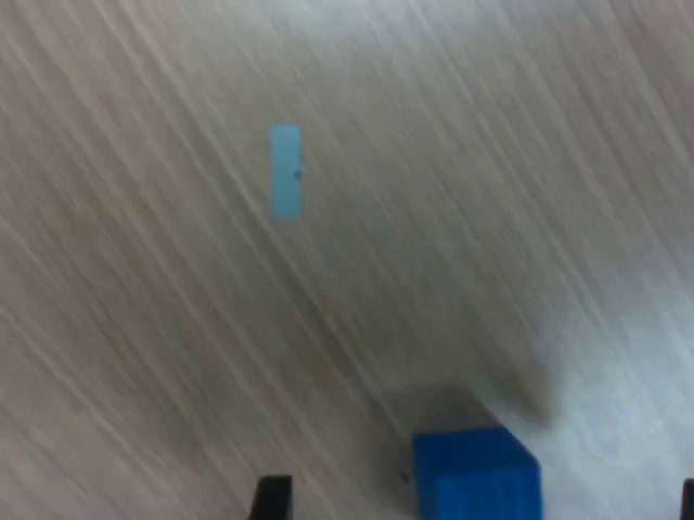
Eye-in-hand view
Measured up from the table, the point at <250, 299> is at 0 inches.
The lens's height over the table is 7 inches.
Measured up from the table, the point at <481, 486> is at 1 inch.
